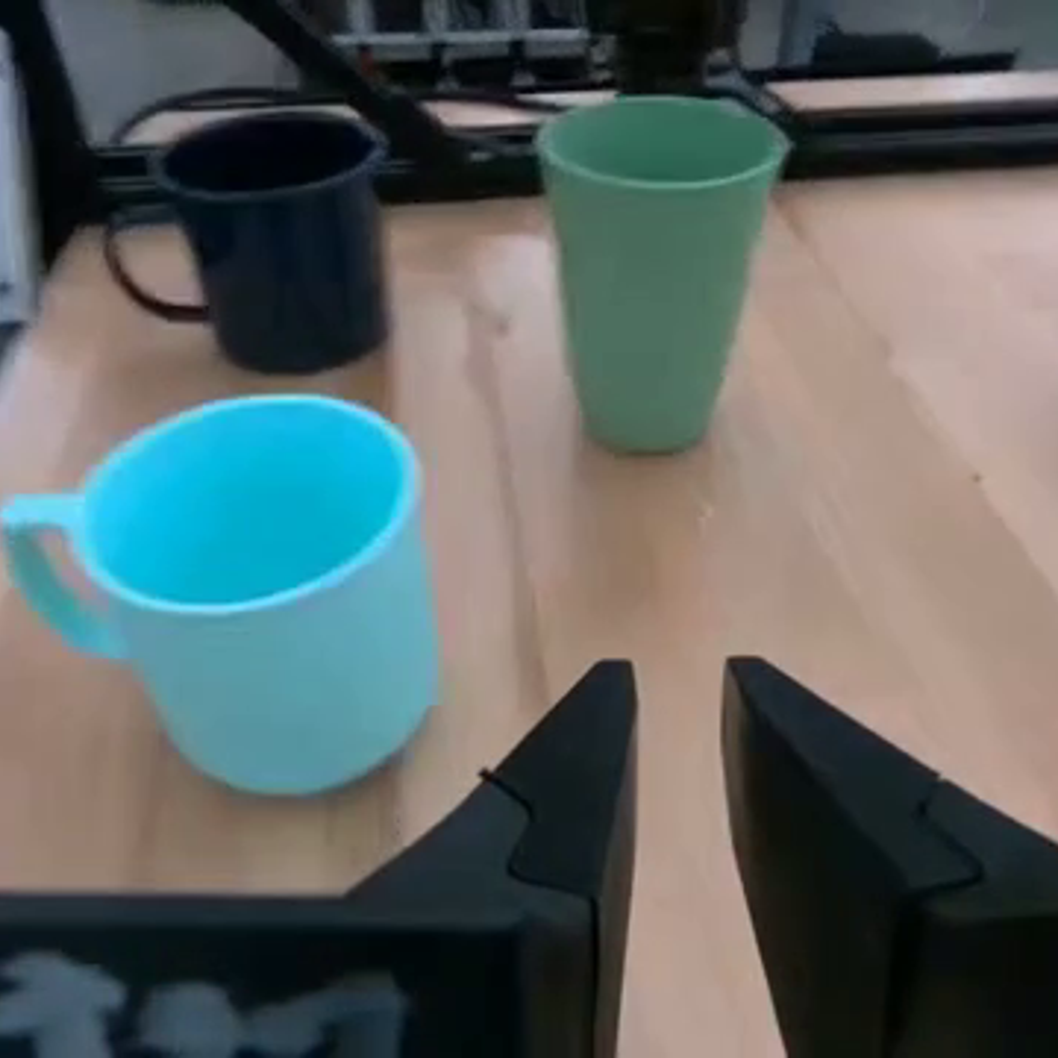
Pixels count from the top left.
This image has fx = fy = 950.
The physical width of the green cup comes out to 7 cm.
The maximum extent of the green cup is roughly 13 cm.
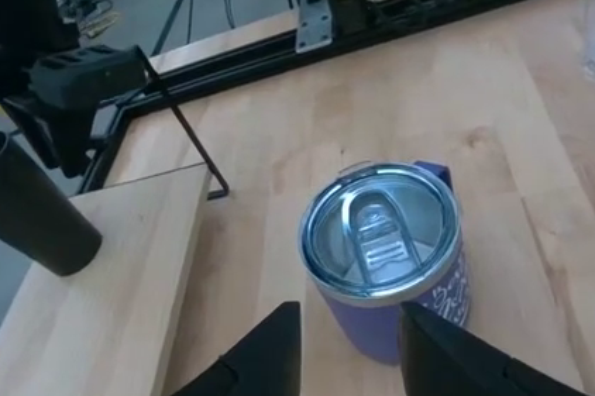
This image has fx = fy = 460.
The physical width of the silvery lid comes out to 10 cm.
